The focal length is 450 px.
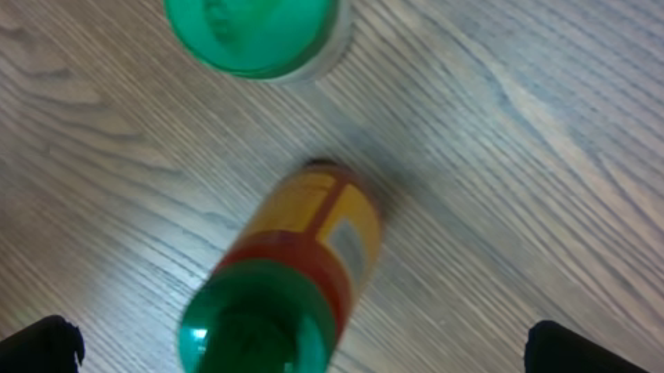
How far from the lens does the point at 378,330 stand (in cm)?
27.1

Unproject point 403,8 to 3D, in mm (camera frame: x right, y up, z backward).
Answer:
(38, 95, -238)

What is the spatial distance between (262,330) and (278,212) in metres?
0.066

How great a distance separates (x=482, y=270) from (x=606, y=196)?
0.075 m

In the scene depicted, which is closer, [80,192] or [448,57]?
[448,57]

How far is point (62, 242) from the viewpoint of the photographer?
290 millimetres

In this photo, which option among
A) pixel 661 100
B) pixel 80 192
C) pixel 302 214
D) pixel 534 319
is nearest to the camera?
pixel 302 214

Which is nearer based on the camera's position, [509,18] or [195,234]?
[509,18]

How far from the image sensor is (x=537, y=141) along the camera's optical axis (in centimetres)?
24.1

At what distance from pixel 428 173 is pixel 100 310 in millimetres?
232

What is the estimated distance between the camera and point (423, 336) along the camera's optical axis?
0.879ft

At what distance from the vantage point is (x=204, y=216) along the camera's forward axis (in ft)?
0.896

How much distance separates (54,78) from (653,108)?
1.114ft

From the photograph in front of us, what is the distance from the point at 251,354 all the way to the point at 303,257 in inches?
1.56

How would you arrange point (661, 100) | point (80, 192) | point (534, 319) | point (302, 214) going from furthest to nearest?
point (80, 192) → point (534, 319) → point (661, 100) → point (302, 214)

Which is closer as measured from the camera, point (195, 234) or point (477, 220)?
point (477, 220)

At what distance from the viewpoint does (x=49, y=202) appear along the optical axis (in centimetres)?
28.6

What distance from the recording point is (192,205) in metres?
0.273

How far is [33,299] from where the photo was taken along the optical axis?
30.1 centimetres

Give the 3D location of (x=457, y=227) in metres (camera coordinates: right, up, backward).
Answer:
(0.069, -0.023, -0.254)

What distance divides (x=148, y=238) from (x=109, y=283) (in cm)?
4.5

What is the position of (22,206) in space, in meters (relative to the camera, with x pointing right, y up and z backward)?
(-0.207, -0.013, -0.289)

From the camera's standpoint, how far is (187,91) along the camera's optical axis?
0.261 metres
